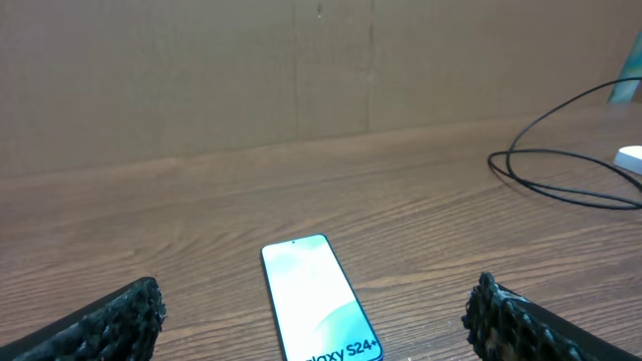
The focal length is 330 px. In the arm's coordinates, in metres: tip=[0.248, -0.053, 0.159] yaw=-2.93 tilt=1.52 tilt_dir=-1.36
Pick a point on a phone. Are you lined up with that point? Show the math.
Phone: at (326, 332)
Where the gripper would land if it went straight down: below the image
Offset right in the image ≈ 0.005 m
Offset up in the image ≈ 0.106 m
Image right, in the arm's axes = (cos(yaw), sin(yaw)) = (cos(-2.93), sin(-2.93)) = (-0.978, -0.210)
Image up, in the arm's axes = (-sin(yaw), cos(yaw)) = (0.210, -0.978)
Move = offset right × image right + offset up × image up = 0.005 × (-0.978, -0.210) + 0.106 × (0.210, -0.978) = (0.017, -0.105) m
Goal = tip + move = (0.248, -0.053) + (0.017, -0.105) = (0.265, -0.158) m
Distance to move = √(0.017² + (-0.105)²) = 0.106 m
Lined up (within 0.02 m)? 0.106 ≥ 0.02, so no
